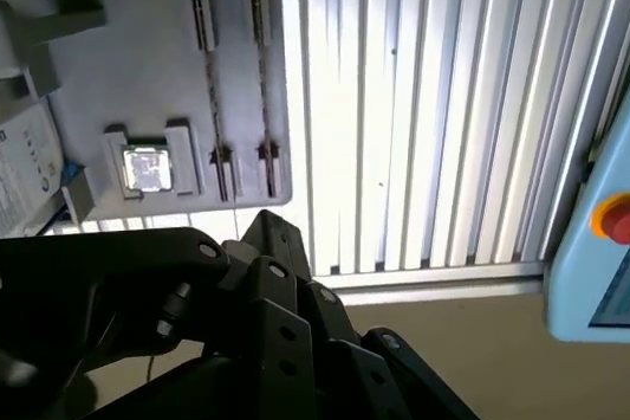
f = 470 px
**Question:** Teleop here, how wide is the square silver processor chip seen at column 147, row 170 so I can set the jaws?
**Answer:** 35 mm

